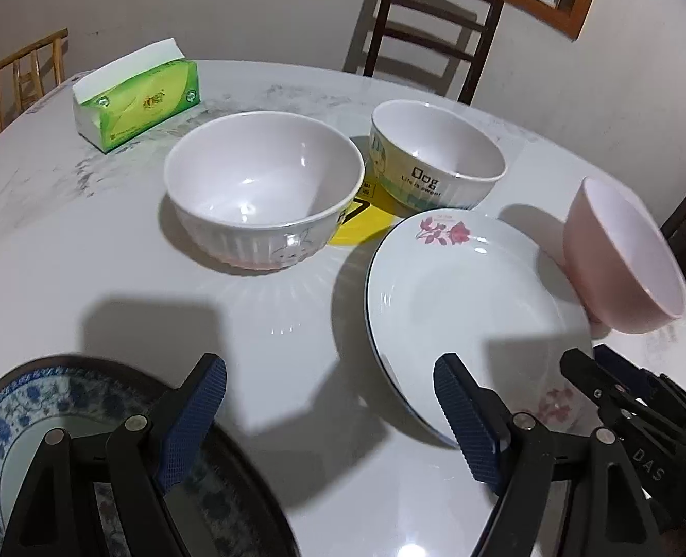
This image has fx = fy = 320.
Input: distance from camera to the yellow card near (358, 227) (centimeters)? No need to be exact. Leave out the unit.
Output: 23
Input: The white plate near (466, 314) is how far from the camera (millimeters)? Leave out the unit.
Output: 203
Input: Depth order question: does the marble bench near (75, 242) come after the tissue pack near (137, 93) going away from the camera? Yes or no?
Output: no
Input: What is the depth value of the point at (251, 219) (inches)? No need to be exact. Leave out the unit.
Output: 8
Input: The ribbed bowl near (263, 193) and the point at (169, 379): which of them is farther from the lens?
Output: ribbed bowl near (263, 193)
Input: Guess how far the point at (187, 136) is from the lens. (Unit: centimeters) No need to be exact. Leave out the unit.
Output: 16
